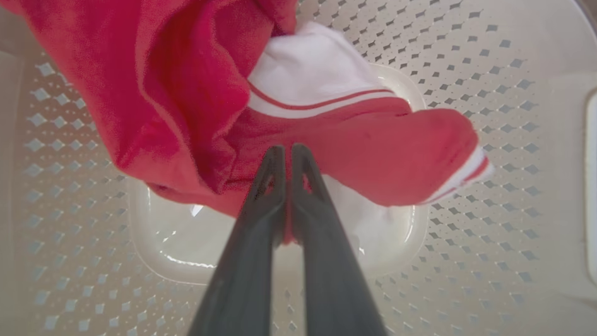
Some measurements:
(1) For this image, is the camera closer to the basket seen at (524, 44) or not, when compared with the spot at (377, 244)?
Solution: yes
